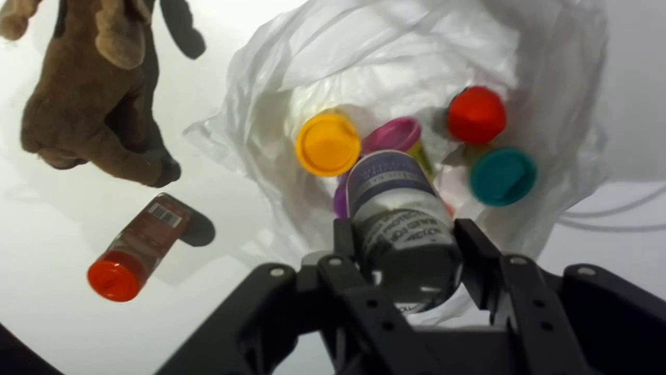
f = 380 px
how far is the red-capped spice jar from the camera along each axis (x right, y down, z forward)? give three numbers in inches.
(-6.6, 1.9, 13.1)

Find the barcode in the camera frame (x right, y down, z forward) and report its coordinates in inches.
(-6.5, 1.0, 14.7)

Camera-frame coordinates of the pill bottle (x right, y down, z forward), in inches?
(1.0, 0.2, 6.0)

